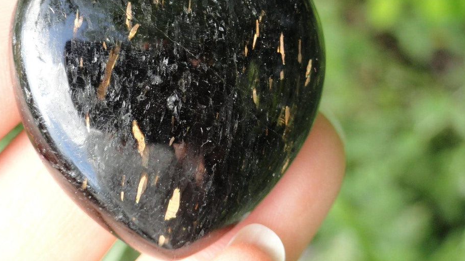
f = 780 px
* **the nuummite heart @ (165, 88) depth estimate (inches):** 4
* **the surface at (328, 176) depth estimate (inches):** 5
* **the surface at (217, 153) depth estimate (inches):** 4
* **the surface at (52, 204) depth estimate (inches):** 5
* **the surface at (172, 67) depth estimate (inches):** 4
